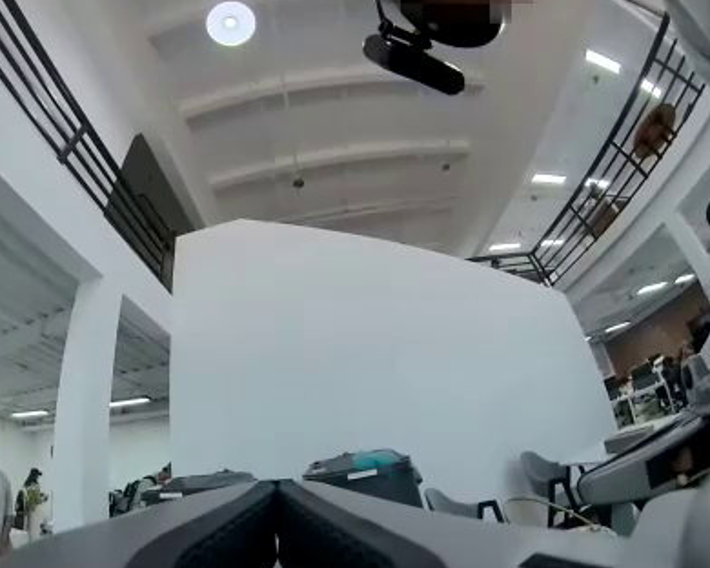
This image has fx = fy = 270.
**Is pixel 244,144 nearer than 9 m to the camera or not? (Y/N)**
Y.

**From this vantage point, how far off is pixel 230,386?**
Approx. 1.93 m.

**Ranking pixel 375,168 and pixel 253,303 by distance from the camera, which comes out farther?**
Pixel 375,168.

